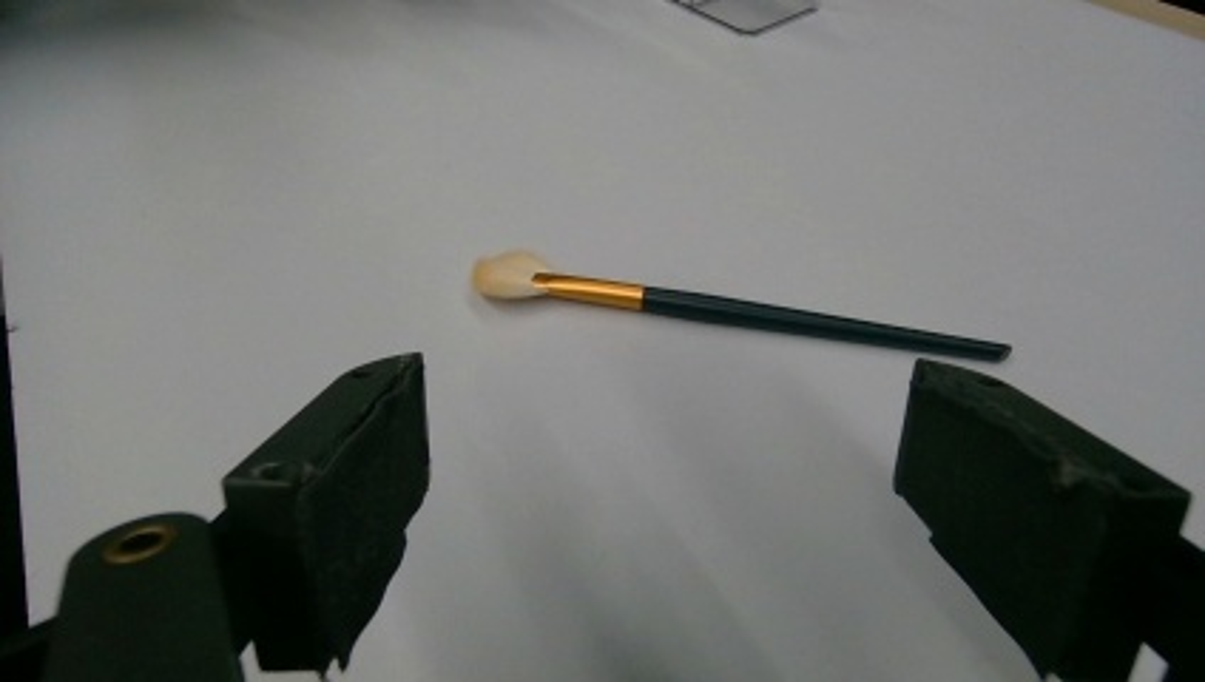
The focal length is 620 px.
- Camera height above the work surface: 142 millimeters.
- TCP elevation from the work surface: 52 millimeters.
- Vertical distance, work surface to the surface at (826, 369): 0 millimeters.
